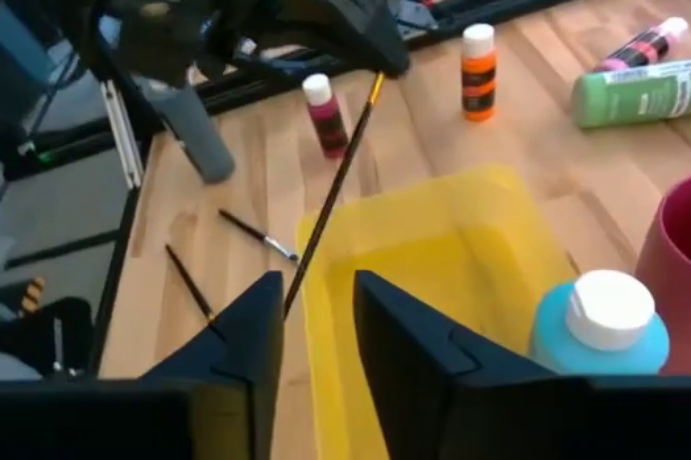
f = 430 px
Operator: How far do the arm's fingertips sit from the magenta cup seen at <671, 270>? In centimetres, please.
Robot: 21.1 centimetres
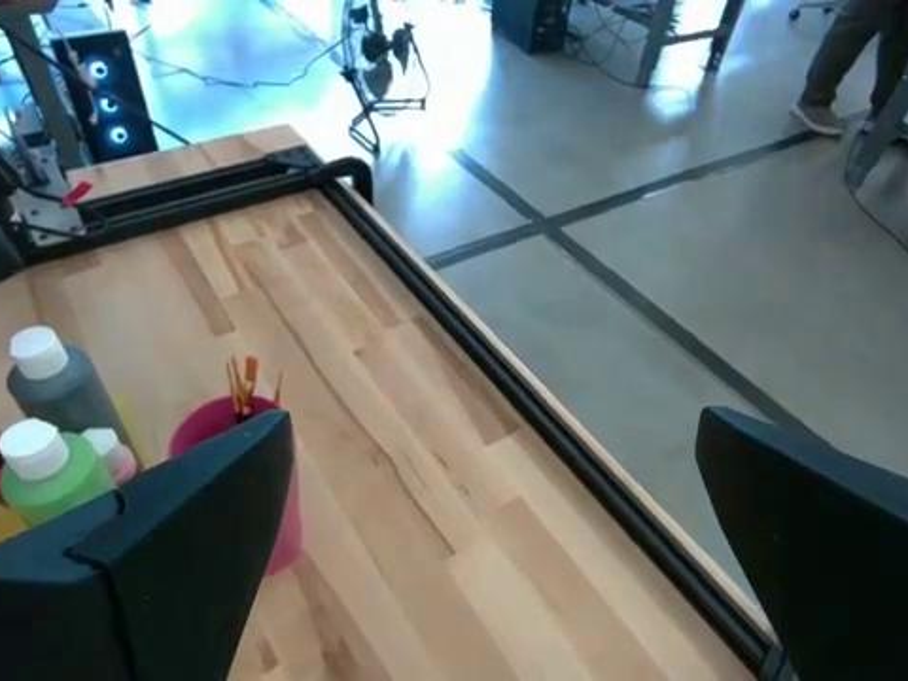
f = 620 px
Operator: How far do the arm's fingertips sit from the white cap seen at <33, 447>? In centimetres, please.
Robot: 32.0 centimetres
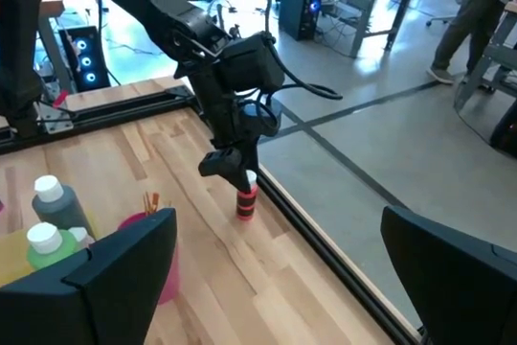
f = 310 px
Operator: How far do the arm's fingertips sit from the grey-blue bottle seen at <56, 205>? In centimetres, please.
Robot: 38.2 centimetres
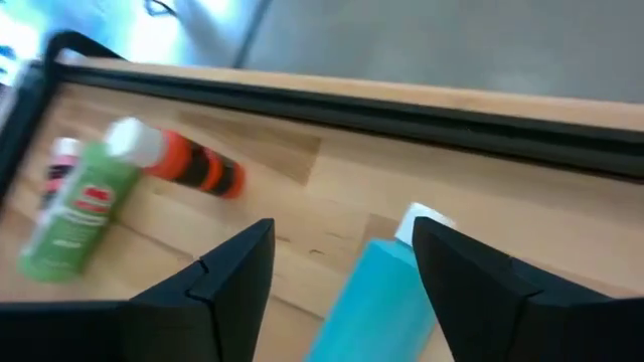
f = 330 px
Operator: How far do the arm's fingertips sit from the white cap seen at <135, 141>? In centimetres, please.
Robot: 15.0 centimetres
